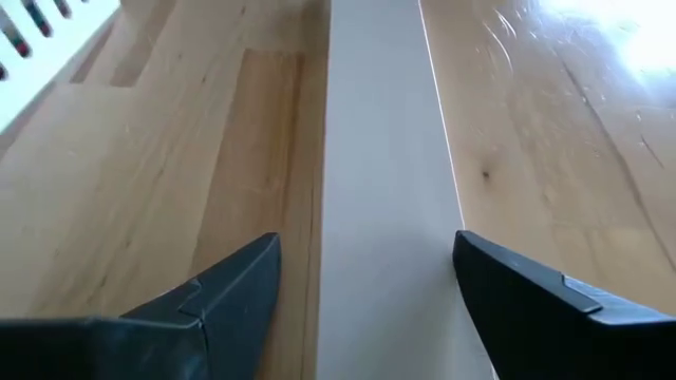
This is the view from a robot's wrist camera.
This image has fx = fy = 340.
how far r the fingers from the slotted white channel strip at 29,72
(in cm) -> 15.4
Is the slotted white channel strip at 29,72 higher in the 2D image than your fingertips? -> yes
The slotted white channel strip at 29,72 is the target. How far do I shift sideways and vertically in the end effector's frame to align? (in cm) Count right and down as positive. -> -13.6, -5.2
